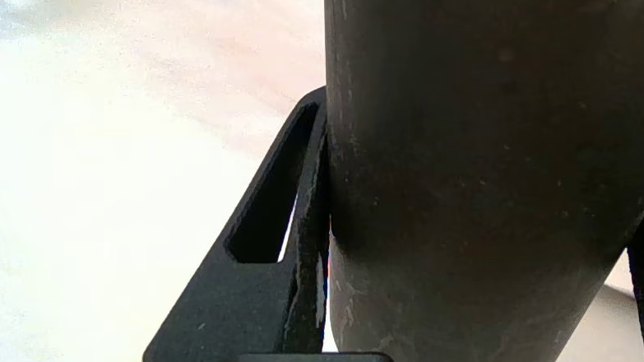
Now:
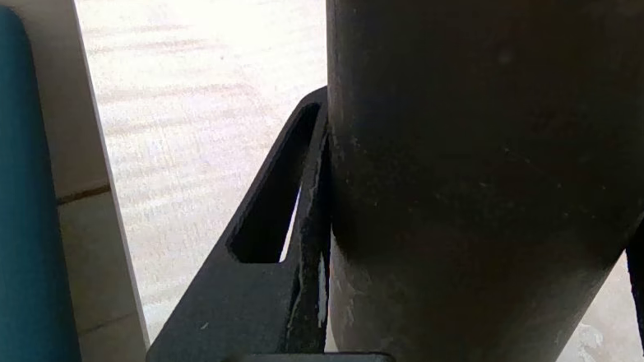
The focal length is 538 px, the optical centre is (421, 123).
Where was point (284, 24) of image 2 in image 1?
[32, 157]
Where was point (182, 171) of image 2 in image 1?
out of view
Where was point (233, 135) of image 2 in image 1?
out of view
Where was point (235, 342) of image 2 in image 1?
on the gripper
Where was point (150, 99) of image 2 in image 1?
out of view
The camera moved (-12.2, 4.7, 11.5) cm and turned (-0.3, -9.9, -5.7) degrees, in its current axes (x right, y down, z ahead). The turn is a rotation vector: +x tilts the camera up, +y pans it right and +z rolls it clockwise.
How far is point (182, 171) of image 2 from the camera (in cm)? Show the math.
Same point in image 1: out of view, so can't triangulate
Depth ≈ 17.9 cm
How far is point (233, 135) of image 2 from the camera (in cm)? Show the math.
Same point in image 1: out of view, so can't triangulate
Depth ≈ 19.6 cm
